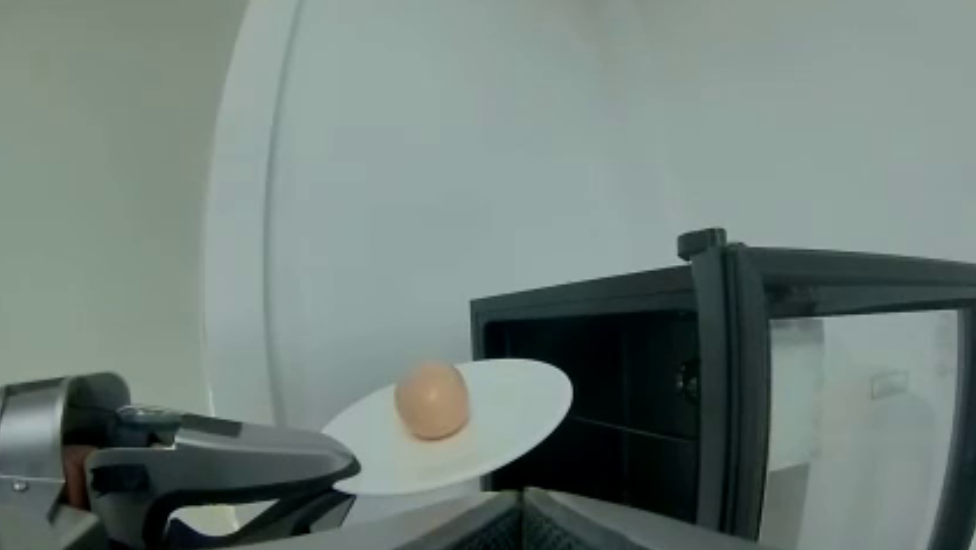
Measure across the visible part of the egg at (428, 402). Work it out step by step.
True size ~ 3.3 cm
Edge pixels: (402, 416), (465, 385)
Apparent size = sqrt((465 - 402)**2 + (416 - 385)**2) = 70 px
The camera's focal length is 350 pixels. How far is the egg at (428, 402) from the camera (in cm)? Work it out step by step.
Distance from the camera = focal length * true size / apparent size = 350 * 3.3 / 70 = 16.5 cm
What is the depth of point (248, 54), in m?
0.47
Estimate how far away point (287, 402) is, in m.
0.52
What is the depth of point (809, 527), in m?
0.54
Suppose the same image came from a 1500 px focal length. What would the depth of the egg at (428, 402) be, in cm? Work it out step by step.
Distance from the camera = focal length * true size / apparent size = 1500 * 3.3 / 70 = 70.7 cm
